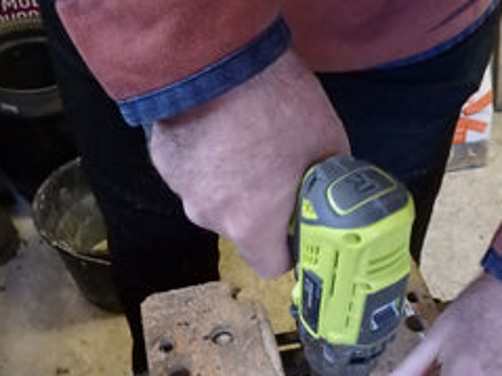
1. From the blue jeans at (156,213), how far is the cordless power drill at (347,282)?
[A] 124.0 cm
[B] 38.4 cm
[C] 69.0 cm
[D] 21.3 cm
B
2. Along its longest axis, how long is the blue denim cuff at (208,78)?
[A] 16.2 cm
[B] 6.5 cm
[C] 10.3 cm
[D] 25.5 cm
C
3. What distance separates the cordless power drill at (347,282) from the camera?
[A] 61.1 cm
[B] 34.1 cm
[C] 19.0 cm
A
